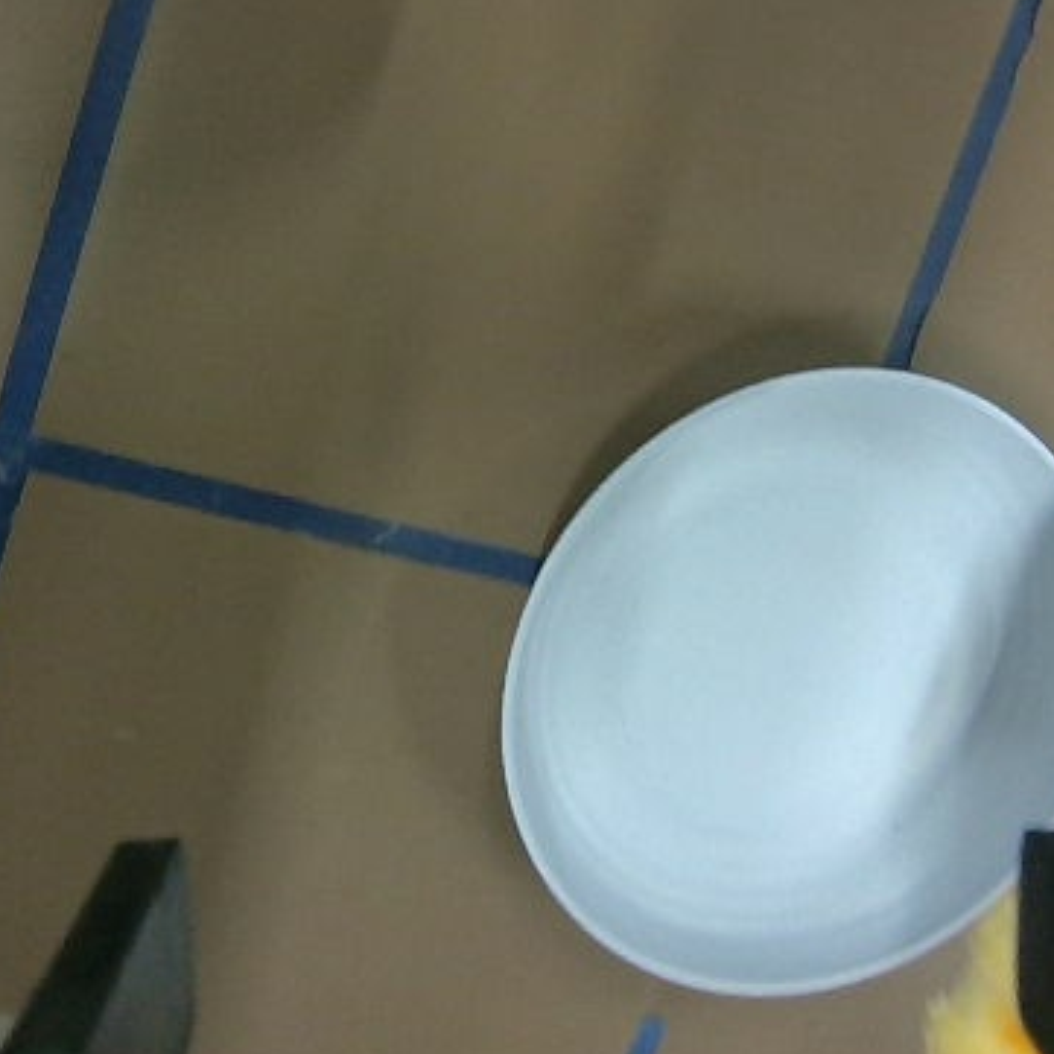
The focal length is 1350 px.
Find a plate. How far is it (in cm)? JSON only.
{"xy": [807, 693], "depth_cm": 43.1}
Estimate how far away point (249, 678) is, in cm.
38.7
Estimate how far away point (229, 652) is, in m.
0.38
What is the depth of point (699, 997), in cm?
44.5
